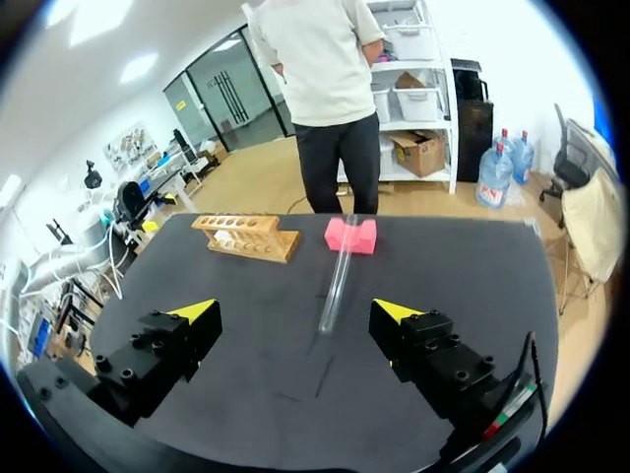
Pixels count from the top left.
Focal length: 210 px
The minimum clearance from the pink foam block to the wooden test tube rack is 2.7 in.
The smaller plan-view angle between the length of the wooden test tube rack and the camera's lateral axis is 18°.
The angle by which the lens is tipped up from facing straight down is 46°.
